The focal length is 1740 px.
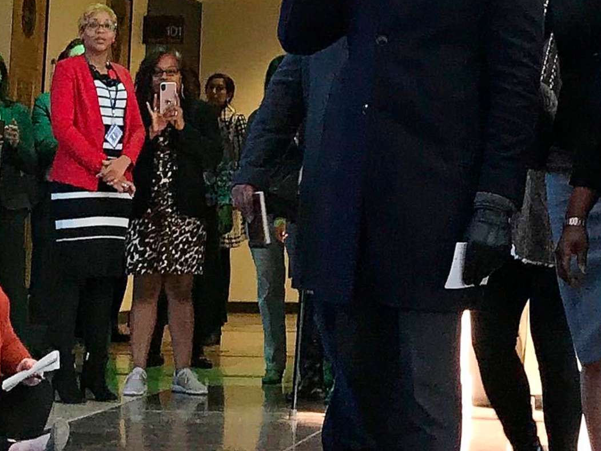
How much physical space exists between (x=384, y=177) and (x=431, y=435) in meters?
0.53

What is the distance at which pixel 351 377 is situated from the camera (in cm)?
375

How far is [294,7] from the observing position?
3693 mm

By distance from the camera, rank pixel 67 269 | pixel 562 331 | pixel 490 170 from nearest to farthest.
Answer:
1. pixel 490 170
2. pixel 562 331
3. pixel 67 269

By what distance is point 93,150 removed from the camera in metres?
8.10

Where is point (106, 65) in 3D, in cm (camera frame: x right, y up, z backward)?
(-93, 76, -826)

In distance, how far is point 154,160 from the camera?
27.8ft

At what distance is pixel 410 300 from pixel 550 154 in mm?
664

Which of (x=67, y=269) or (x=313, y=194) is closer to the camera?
(x=313, y=194)

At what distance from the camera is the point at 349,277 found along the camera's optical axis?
3.56 meters

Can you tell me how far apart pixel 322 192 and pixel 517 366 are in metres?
0.90

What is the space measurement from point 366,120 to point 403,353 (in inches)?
18.9

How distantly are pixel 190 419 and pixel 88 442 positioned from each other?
3.05 ft

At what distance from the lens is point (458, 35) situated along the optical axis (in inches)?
140

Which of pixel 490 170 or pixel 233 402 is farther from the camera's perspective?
pixel 233 402

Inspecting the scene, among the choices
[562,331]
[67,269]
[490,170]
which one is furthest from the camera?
[67,269]

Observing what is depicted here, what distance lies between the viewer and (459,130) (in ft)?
11.6

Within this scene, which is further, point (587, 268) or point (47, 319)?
point (47, 319)

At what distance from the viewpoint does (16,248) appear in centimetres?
886

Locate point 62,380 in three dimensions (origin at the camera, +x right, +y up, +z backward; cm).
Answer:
(-108, -71, -790)

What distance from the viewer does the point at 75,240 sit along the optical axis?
8.04 meters

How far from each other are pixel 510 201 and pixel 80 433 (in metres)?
3.59

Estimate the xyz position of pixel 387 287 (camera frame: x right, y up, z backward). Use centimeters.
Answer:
(18, -12, -352)
